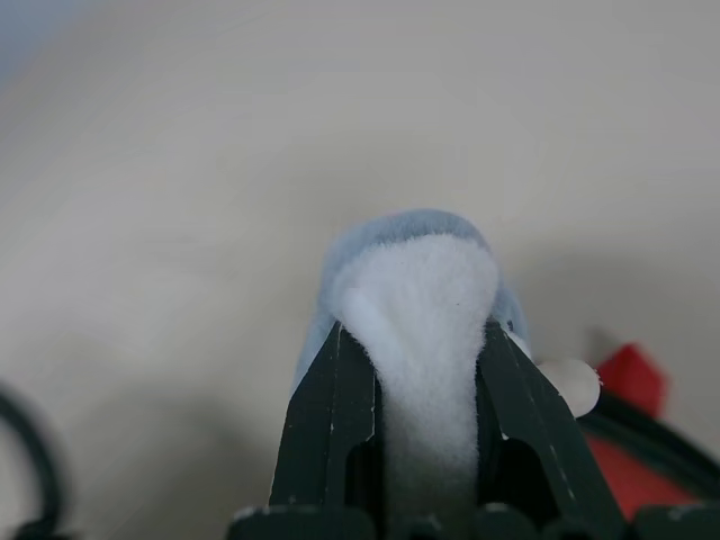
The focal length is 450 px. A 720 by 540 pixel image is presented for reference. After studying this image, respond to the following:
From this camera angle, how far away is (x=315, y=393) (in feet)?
0.216

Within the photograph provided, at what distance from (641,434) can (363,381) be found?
5.13 inches

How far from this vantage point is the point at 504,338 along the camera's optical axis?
0.073 meters

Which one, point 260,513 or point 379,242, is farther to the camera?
point 379,242

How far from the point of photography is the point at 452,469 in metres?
0.063

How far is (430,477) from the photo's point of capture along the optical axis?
63 mm

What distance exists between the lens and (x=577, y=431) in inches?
2.41

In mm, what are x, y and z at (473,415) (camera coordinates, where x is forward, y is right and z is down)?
(65, 17, 22)

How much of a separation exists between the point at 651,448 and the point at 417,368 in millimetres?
126

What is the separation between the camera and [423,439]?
0.210 feet

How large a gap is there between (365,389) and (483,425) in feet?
0.058

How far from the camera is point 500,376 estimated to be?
0.216ft

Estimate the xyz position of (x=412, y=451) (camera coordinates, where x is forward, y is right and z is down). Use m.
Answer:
(0.064, 0.008, 0.026)

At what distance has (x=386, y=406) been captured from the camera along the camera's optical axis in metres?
0.066

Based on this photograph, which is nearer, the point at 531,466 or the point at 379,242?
the point at 531,466

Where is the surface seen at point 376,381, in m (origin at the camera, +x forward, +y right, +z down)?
(0.067, 0.003, 0.017)

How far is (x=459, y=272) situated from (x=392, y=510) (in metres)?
0.037

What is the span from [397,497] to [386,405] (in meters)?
0.013

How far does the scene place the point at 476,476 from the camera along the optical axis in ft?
0.208
